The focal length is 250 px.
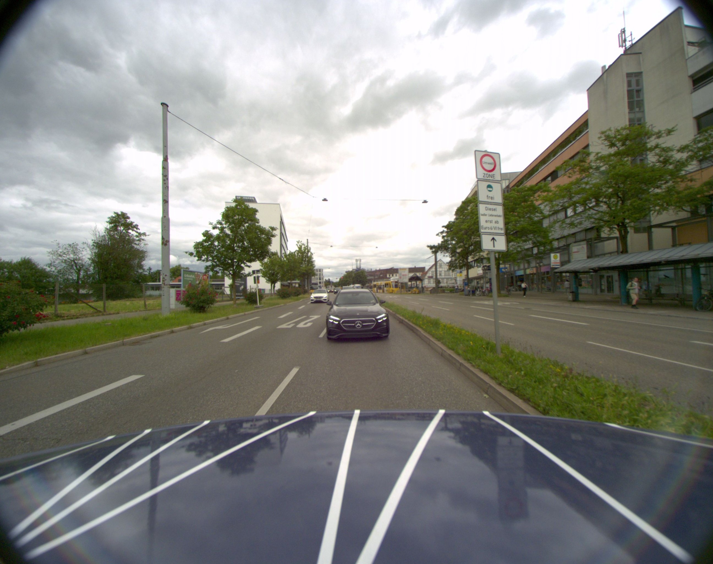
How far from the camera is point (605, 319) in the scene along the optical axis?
1309cm

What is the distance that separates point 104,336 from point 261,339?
15.9 feet

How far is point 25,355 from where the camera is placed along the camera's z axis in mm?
6199

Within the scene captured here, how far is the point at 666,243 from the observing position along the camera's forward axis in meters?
23.6

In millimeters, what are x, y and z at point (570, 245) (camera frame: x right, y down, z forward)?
(24299, -4476, 28655)

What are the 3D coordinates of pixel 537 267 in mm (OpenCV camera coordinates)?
(23409, -2279, 32591)

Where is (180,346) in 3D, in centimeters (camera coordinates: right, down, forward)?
(-572, 196, 806)

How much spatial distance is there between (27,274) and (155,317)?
32.6 metres

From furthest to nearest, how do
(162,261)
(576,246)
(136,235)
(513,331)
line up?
(136,235) > (576,246) > (162,261) > (513,331)

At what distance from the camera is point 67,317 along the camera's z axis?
13.1m

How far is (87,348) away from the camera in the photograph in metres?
7.04

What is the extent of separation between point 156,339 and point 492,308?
2034cm

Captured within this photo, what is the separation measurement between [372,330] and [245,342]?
436cm

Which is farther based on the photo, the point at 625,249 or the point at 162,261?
the point at 625,249

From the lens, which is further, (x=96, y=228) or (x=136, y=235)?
(x=136, y=235)

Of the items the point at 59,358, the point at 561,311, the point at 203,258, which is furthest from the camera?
the point at 203,258

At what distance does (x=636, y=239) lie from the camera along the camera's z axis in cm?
2475

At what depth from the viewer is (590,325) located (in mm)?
10985

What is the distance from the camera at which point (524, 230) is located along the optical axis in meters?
26.1

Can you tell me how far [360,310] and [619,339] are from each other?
8.53 meters

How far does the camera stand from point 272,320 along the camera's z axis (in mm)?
13246

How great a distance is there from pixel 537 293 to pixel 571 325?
26.8 m

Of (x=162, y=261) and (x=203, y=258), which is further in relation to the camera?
(x=203, y=258)
